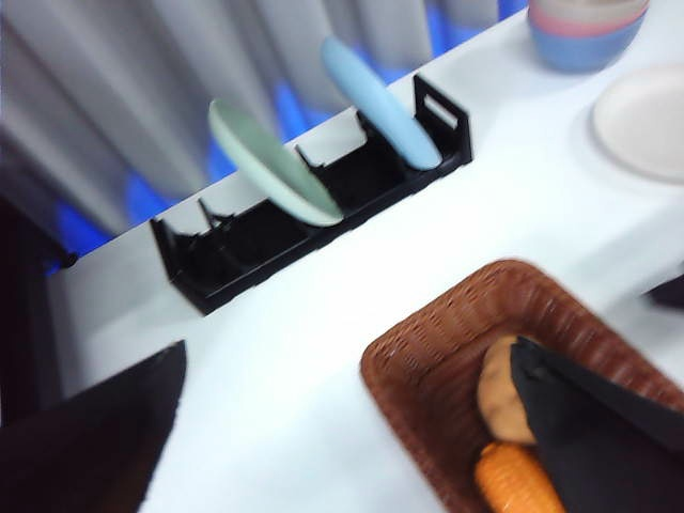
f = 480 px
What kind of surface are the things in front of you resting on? They are resting on a smooth white tabletop.
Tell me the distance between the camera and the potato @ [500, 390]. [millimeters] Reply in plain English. The camera depth at the potato @ [500, 390] is 396 millimetres.
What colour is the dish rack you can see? The dish rack is black.
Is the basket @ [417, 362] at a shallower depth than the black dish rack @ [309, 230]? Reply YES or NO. YES
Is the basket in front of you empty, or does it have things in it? It has things in it
